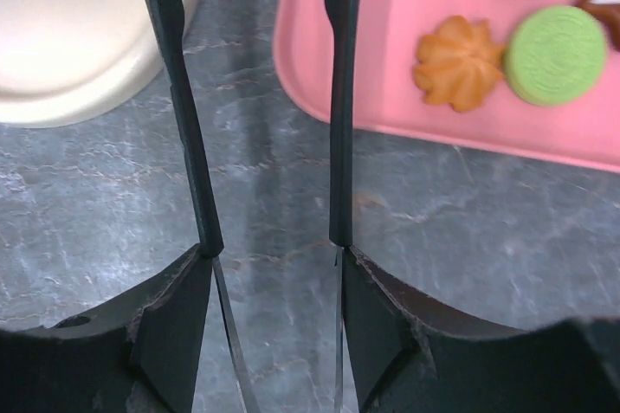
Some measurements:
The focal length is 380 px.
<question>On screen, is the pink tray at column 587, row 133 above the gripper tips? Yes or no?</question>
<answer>Yes.</answer>
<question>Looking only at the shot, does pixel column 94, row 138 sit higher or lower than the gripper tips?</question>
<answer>In the shot, pixel column 94, row 138 appears higher than the gripper tips.</answer>
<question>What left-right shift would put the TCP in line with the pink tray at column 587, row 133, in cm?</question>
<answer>About 15.3 cm right, I think.</answer>
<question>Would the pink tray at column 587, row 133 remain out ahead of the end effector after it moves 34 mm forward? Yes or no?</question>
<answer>yes</answer>
